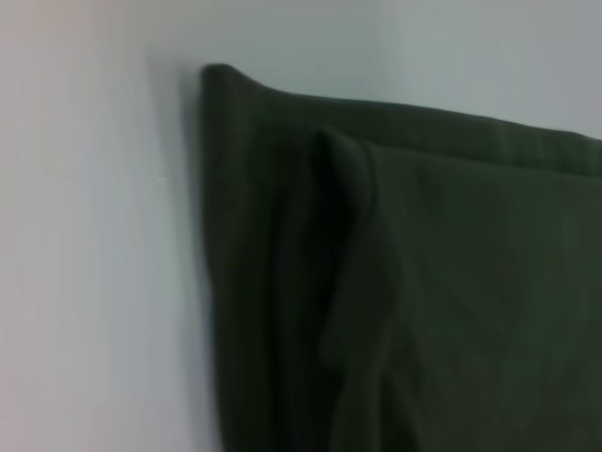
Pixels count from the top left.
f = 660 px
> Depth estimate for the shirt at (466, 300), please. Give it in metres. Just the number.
0.241
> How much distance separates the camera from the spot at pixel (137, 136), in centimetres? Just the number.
18.2
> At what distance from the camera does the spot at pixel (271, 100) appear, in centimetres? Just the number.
20.8
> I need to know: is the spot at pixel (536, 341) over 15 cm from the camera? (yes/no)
Yes
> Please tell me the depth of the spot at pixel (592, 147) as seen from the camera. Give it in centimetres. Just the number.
31.8
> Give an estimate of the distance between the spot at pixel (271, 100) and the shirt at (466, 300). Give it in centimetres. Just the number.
10.1
